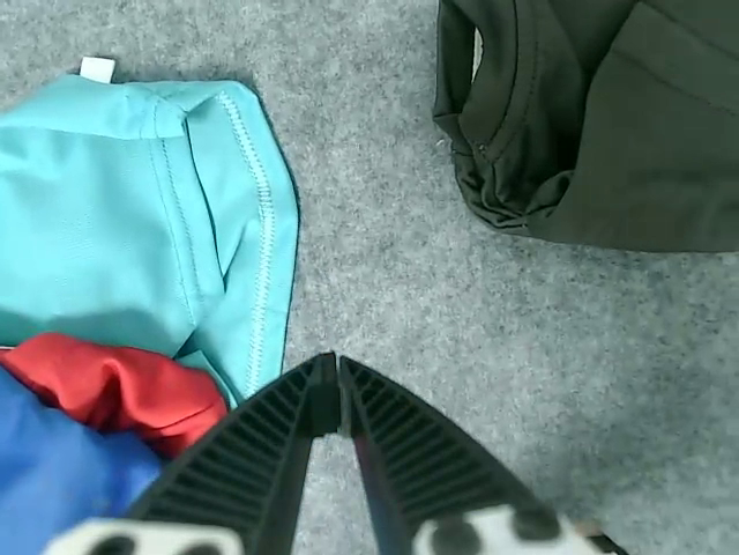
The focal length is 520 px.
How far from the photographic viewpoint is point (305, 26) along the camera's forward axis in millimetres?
195

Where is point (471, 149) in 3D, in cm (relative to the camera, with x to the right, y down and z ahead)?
(4.5, -4.9, 21.1)

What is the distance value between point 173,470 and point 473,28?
0.18 m

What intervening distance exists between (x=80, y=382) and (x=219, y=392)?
0.05 m

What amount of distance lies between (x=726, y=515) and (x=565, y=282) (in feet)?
0.54

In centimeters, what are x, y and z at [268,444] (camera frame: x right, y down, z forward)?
(-1.7, 3.2, 9.8)

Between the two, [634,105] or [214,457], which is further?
[634,105]

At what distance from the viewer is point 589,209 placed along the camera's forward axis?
0.703ft

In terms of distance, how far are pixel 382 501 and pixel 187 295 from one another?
151 millimetres

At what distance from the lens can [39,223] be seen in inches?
8.26

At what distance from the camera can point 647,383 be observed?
24.2 cm

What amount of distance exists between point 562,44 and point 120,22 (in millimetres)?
165

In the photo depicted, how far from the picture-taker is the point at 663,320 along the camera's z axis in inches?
9.10

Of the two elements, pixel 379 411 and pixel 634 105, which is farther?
pixel 634 105

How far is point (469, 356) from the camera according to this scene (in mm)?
237

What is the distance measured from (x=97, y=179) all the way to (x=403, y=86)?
0.12 m

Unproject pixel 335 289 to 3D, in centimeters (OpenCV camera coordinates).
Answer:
(-1.0, 0.7, 22.4)

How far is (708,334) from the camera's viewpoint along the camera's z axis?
233 millimetres

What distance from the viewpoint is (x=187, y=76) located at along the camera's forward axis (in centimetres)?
20.1

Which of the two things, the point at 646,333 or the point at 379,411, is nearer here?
the point at 379,411

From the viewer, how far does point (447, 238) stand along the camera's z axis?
0.716 feet
